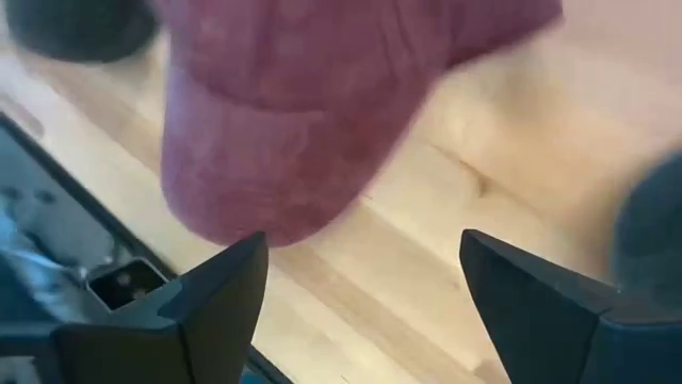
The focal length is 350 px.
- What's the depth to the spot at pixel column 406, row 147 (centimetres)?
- 17.4 cm
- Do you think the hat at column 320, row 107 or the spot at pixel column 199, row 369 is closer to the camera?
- the spot at pixel column 199, row 369
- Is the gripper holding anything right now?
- No, its fingers are open with nothing held between them.
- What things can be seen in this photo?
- A maroon cap, some dark rounded objects, a dark-edged item at the left, a light wooden surface and two dark gripper fingers.
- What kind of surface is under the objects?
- A light wooden surface
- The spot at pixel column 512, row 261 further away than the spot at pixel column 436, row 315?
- nope
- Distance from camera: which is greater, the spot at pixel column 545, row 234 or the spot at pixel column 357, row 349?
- the spot at pixel column 357, row 349
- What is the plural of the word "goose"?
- The plural of "goose" is "geese".
